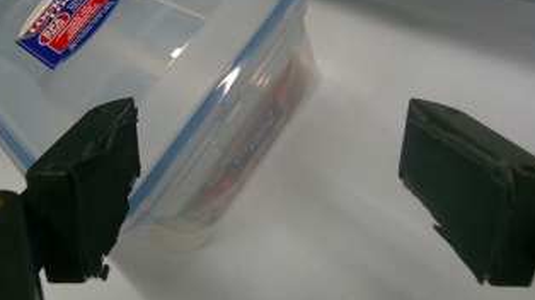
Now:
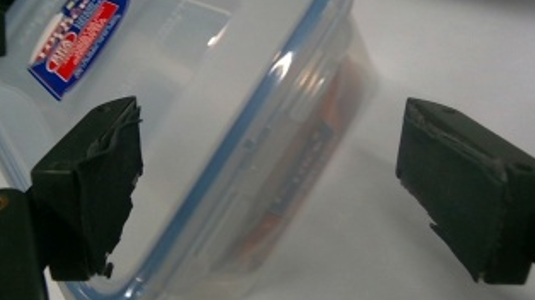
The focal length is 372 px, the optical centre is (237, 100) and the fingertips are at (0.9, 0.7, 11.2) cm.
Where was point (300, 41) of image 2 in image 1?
[267, 32]
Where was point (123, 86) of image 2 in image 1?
[110, 67]
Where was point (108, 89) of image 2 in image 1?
[98, 67]
